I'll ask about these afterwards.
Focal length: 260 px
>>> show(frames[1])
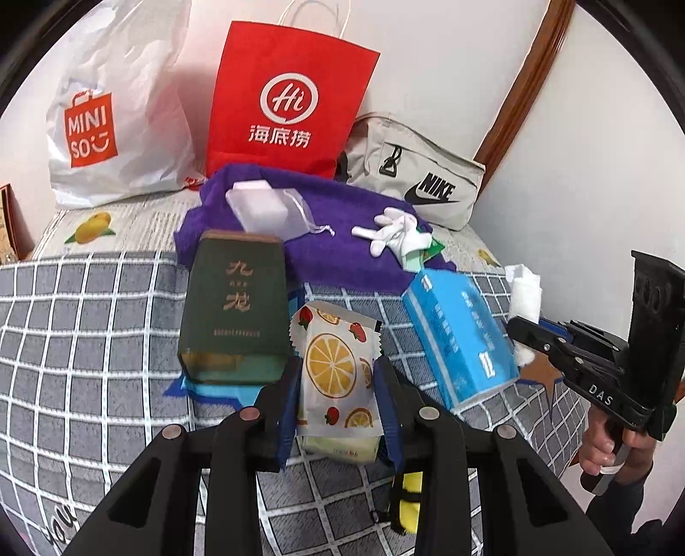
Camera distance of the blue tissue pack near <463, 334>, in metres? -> roughly 0.244 metres
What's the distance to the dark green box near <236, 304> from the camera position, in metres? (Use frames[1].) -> roughly 0.174 metres
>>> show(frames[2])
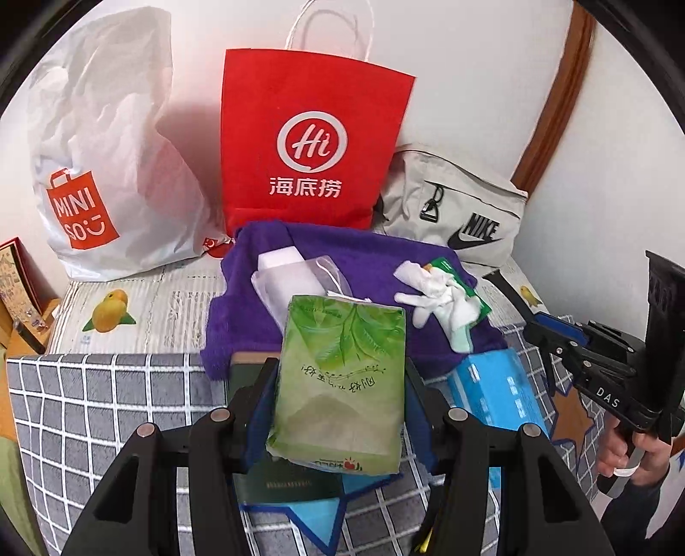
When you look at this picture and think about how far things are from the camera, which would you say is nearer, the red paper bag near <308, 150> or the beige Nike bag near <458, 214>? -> the red paper bag
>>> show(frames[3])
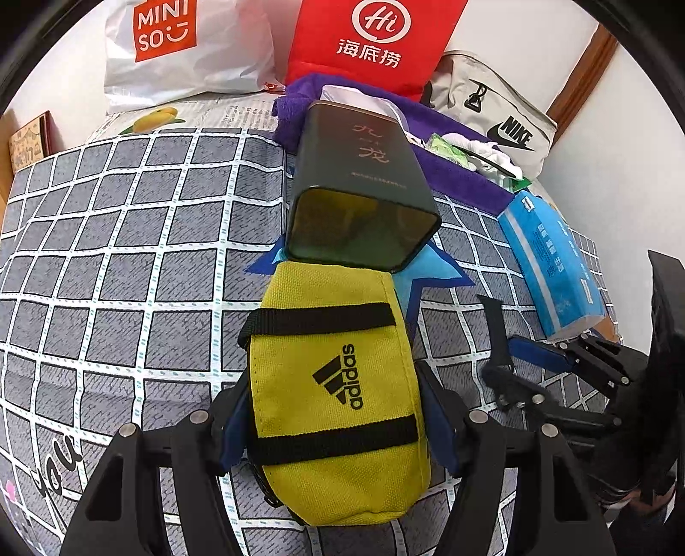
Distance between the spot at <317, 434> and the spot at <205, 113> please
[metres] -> roughly 0.336 metres
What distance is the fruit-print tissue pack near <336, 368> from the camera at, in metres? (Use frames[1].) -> roughly 0.110 metres
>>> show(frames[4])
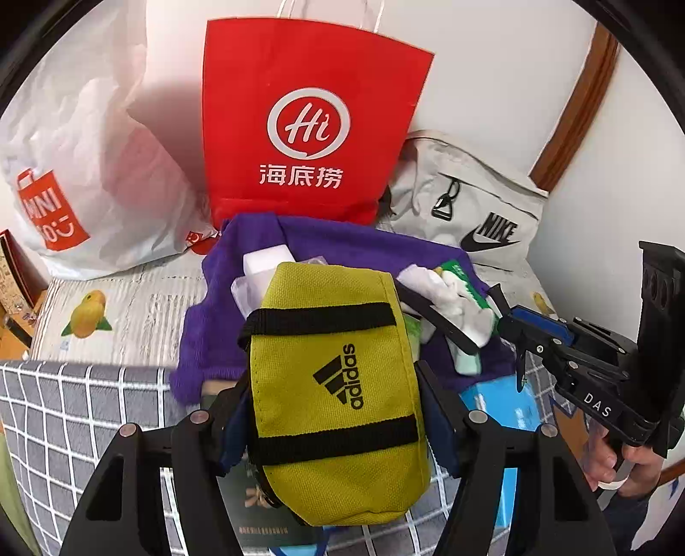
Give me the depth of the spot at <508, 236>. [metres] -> roughly 0.371 metres
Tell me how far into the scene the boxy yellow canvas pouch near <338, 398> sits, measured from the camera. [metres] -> roughly 0.093 metres
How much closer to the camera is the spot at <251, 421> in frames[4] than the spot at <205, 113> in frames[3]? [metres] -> 0.139 metres
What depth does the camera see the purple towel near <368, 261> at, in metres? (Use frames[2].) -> roughly 0.391 metres
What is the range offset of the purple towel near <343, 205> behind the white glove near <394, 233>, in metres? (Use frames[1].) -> roughly 0.057 metres
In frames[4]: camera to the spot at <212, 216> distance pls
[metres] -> roughly 0.311 metres
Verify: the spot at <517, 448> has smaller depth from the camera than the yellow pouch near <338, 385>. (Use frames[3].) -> yes
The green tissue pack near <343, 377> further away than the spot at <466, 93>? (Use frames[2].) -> no
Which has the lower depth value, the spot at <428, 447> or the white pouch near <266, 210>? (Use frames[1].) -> the spot at <428, 447>
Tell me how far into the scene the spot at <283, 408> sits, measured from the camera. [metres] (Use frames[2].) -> roughly 0.093 metres
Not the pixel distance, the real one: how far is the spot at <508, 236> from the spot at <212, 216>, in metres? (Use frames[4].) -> roughly 0.462 metres
